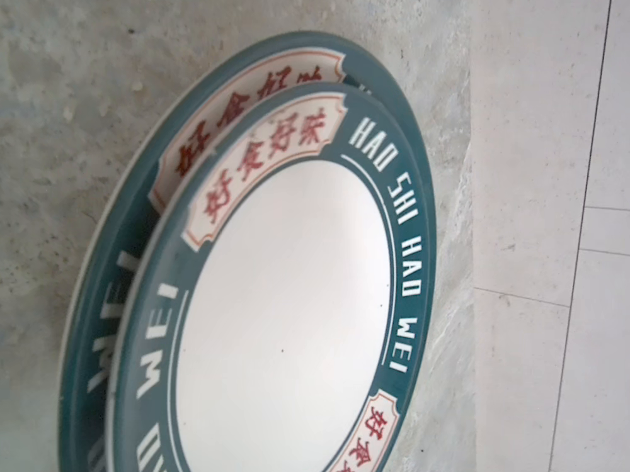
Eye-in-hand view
Find the distance between the point at 438,373 and the green-rimmed plates located at 287,339. I need it in centimetres. A rough figure will do. Don't use digits. Twenty-two centimetres.
Find the real distance, not the image one, between the point at 528,134 and the point at 603,401. I need it in centimetres. A rough figure will do. Don't use digits. Twenty-six centimetres.
What's the distance to the point at 603,401 from the camera position in centimetres? A rough figure will do. Don't use digits. Forty-three centimetres.
Camera-to-point at 438,373 range in centimetres? A rough figure will do. Don't use digits. Thirty-four centimetres.
distance camera the point at 546,170
I need it in centimetres. A rough figure will do. Don't use digits. Thirty-four centimetres.
Distance from camera to the point at 614,157 minus distance to the point at 41,394: what is it in centimetres? A rough figure will do. Don't use digits. Twenty-one centimetres.
The green-rimmed plates located at 287,339 is it farther from camera than the point at 528,134? No.
